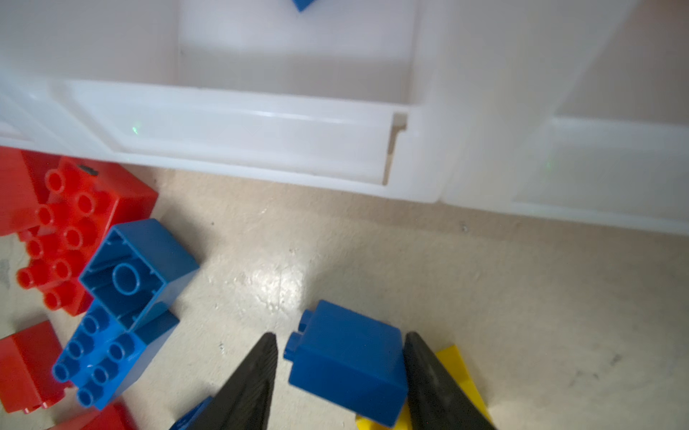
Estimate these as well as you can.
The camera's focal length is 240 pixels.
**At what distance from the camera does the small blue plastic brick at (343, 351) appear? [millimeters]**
approximately 86 millimeters

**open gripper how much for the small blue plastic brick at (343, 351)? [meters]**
approximately 0.043 meters

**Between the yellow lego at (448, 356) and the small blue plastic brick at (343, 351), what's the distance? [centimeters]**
approximately 4.9 centimeters

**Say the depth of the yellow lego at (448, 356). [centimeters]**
approximately 10.2 centimeters

